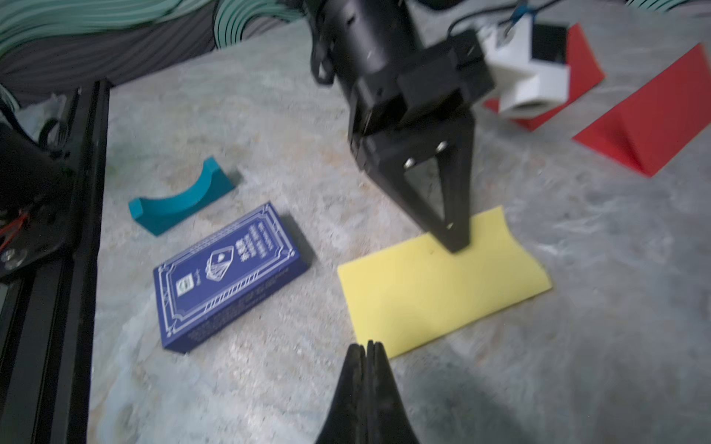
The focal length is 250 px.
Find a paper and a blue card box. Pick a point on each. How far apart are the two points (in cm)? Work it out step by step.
Paper: at (442, 284), depth ≈ 15.7 cm
Blue card box: at (227, 276), depth ≈ 16.3 cm
Difference across the image ≈ 13.9 cm
Depth difference = 16.3 - 15.7 = 0.6 cm
Straight-line distance = sqrt(difference across the image^2 + depth difference^2) = sqrt(13.9^2 + 0.6^2) = 13.9 cm
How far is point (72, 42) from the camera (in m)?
0.41
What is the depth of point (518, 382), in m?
0.13
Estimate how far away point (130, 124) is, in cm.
34.4
